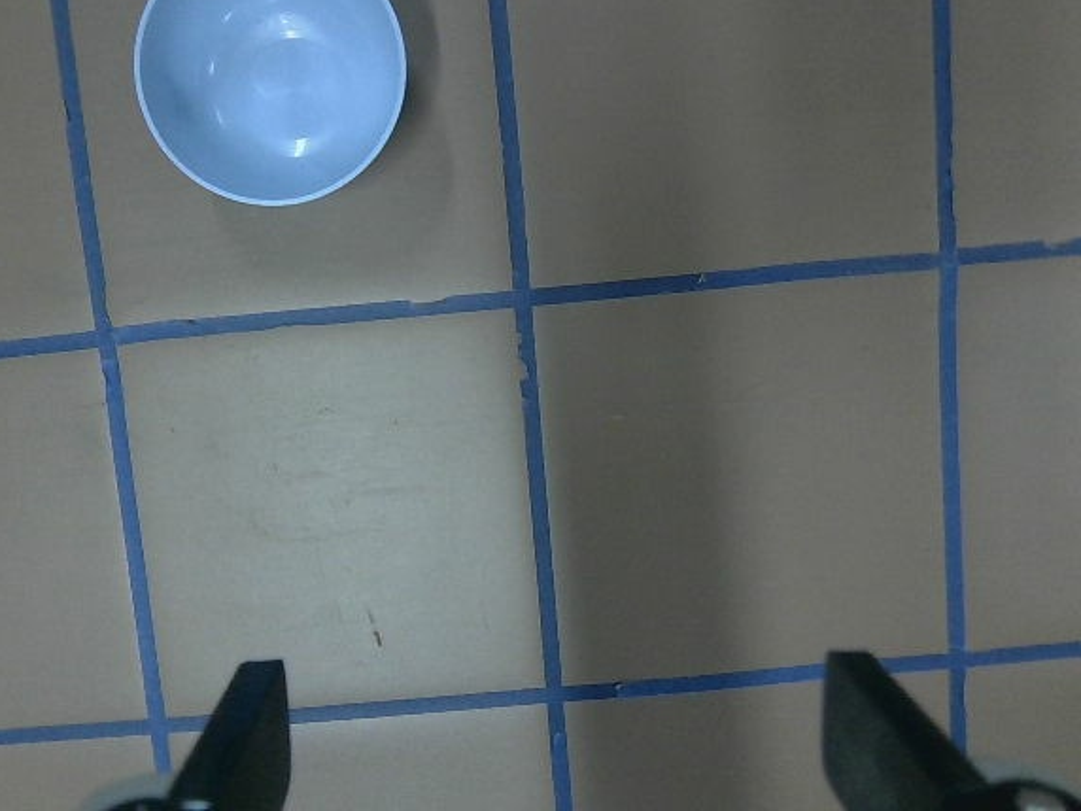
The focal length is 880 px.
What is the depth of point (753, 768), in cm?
53.3
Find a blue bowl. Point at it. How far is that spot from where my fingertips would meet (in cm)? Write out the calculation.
Where the fingertips would meet: pixel (549, 675), depth ~ 16.0 cm
Blue bowl: pixel (269, 36), depth ~ 47.2 cm
Forward = object depth - fingertip depth = 47.2 - 16.0 = 31.2 cm
Right of the fingertips ~ -12.7 cm
Down from the fingertips ~ -23.2 cm
Total distance = sqrt(forward**2 + right**2 + down**2) = sqrt(31.2**2 + (-12.7)**2 + (-23.2)**2) = 40.9 cm
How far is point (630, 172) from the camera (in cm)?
49.2
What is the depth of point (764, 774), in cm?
53.3
